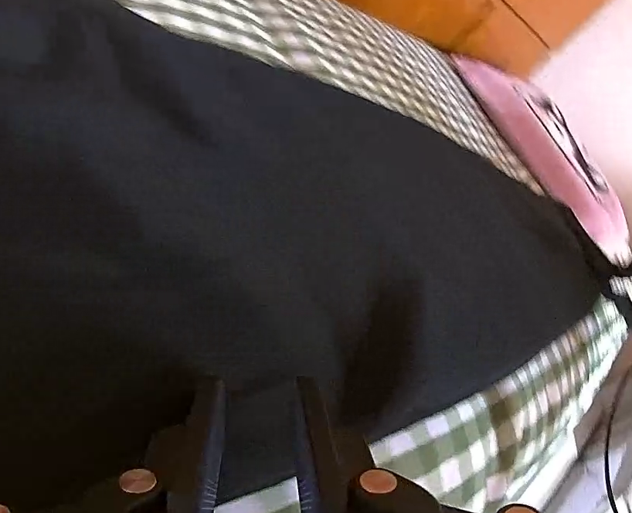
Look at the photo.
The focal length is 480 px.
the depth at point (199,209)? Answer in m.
Its depth is about 0.180 m.
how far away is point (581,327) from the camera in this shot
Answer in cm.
Depth: 45.4 cm.
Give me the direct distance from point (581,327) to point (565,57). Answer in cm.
approx 94.7 cm
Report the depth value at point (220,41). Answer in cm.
It's roughly 31.7 cm from the lens.
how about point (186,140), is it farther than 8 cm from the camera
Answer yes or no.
Yes
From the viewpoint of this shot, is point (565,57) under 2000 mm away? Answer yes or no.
Yes
